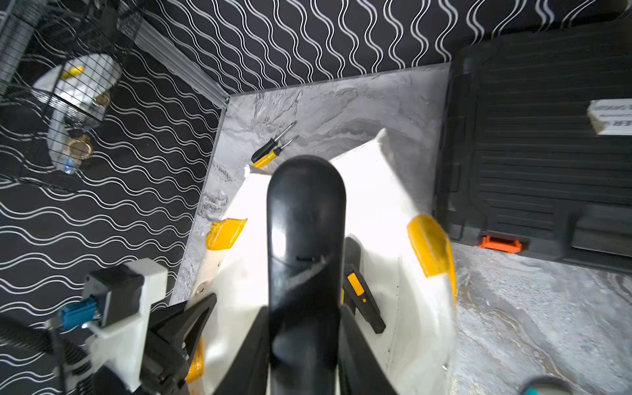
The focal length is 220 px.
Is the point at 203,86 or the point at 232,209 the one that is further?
the point at 203,86

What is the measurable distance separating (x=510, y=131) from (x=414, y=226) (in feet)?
0.81

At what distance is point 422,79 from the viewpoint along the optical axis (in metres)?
0.44

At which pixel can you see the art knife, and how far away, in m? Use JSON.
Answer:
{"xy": [367, 305], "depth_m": 0.346}

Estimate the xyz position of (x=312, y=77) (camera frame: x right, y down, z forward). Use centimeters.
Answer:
(1.4, -27.4, 55.9)

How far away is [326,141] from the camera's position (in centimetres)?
49.8

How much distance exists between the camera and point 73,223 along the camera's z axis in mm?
471

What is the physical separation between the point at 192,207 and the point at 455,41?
0.76 metres

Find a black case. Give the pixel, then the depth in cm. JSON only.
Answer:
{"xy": [533, 153], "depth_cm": 27.0}

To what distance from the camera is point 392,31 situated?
1.369 ft

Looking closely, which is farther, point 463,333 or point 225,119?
point 225,119

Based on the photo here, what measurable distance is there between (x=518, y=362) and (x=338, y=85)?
54.0 centimetres

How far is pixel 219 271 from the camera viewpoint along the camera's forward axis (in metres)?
0.28

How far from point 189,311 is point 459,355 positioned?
360 mm

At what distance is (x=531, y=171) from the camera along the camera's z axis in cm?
26.7

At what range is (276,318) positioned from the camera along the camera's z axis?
0.08 meters

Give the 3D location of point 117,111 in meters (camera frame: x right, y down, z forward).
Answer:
(-0.451, -0.184, 0.525)

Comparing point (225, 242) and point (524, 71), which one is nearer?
point (225, 242)

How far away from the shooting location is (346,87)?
513mm
